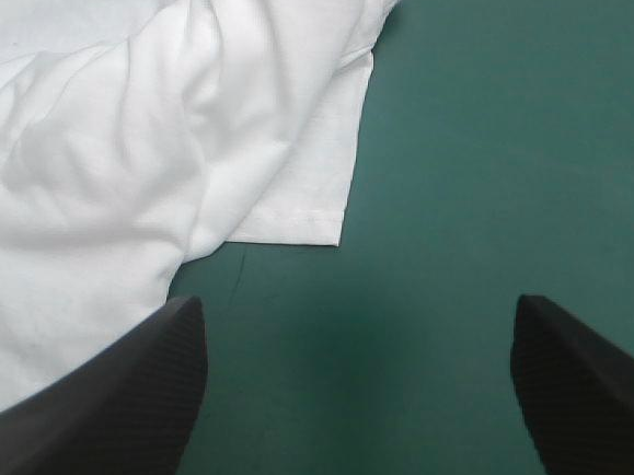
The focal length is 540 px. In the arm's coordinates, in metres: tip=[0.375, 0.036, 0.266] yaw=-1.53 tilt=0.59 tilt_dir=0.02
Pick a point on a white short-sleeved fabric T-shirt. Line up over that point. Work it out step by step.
White short-sleeved fabric T-shirt: pixel (181, 102)
Where the gripper would land: (345, 323)
Offset right in the picture ≈ -0.086 m
Offset up in the picture ≈ 0.108 m
Picture right, in the arm's axes = (cos(yaw), sin(yaw)) = (cos(-1.53), sin(-1.53)) = (0.041, -0.999)
Picture up, in the arm's axes = (-sin(yaw), cos(yaw)) = (0.999, 0.041)
Move = offset right · picture right + offset up · picture up = -0.086 · (0.041, -0.999) + 0.108 · (0.999, 0.041) = (0.104, 0.090) m
Goal = tip + move = (0.375, 0.036) + (0.104, 0.090) = (0.479, 0.126) m
Length of the move = √(0.104² + 0.090²) = 0.138 m
Lined up already (within 0.02 m)? 0.138 ≥ 0.02, so no
